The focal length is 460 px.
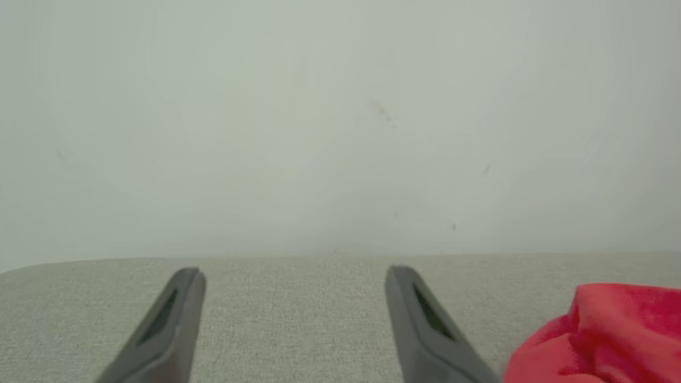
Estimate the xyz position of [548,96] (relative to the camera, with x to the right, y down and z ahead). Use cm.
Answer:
(26.9, -12.3, 64.2)

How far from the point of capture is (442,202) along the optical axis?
0.68 meters

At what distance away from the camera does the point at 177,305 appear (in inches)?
3.40

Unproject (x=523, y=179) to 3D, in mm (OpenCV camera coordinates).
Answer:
(257, -14, 688)

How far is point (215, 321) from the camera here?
303 millimetres

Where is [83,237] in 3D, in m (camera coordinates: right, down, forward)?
(-0.370, 0.067, 0.617)

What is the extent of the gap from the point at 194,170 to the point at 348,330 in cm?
38.4

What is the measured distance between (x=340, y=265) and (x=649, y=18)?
0.53 metres

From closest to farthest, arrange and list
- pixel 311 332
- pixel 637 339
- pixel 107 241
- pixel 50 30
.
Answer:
pixel 637 339 → pixel 311 332 → pixel 50 30 → pixel 107 241

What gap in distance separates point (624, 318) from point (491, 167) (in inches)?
18.08

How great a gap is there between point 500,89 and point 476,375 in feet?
1.99

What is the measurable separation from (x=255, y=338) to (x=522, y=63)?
1.655 feet

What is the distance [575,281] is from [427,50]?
1.087 feet

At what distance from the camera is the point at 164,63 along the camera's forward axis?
54.5 cm

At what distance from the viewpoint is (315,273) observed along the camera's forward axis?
378 millimetres

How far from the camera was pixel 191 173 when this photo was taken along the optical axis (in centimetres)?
60.5

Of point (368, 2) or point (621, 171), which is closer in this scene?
point (368, 2)

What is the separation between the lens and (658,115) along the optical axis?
2.231 ft

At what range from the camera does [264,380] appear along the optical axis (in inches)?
9.94

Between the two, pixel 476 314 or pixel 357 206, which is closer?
pixel 476 314

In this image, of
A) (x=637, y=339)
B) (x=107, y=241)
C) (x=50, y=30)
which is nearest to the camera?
(x=637, y=339)

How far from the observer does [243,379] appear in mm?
252

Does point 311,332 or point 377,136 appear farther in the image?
point 377,136
